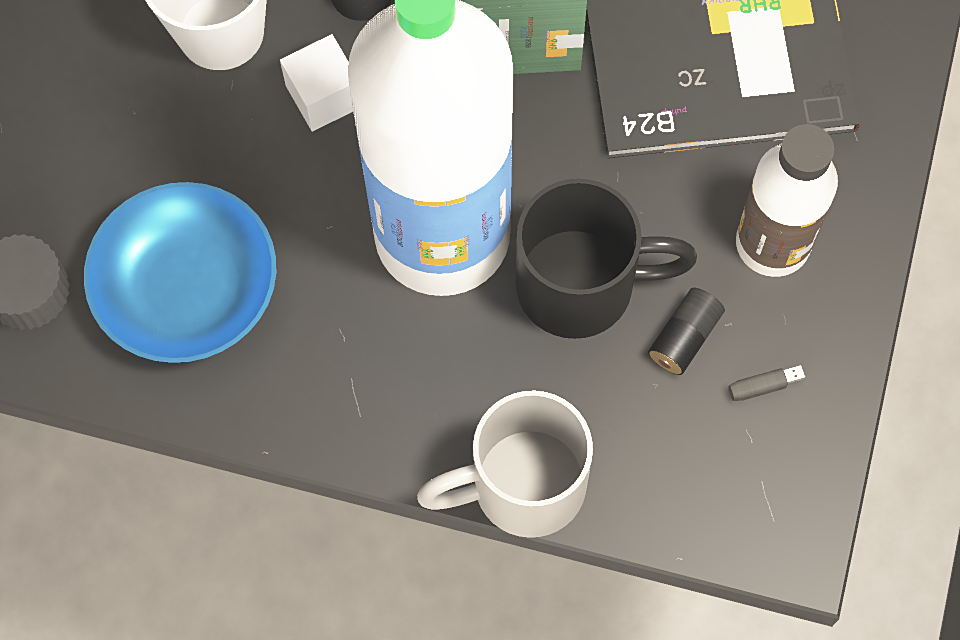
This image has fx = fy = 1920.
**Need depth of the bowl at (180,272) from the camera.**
1.228 m

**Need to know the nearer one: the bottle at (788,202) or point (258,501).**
the bottle at (788,202)

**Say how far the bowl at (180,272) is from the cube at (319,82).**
0.151 m

